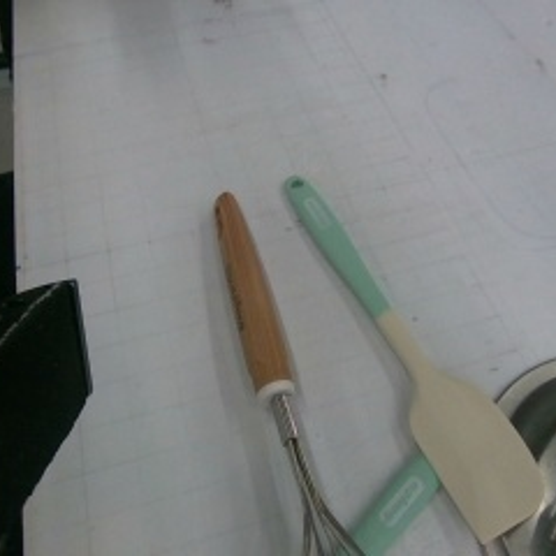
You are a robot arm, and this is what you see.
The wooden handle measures 0.019 m across.
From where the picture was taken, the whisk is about 0.250 m away.
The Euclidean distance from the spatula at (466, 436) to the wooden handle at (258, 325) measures 0.103 m.
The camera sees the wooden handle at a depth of 0.234 m.
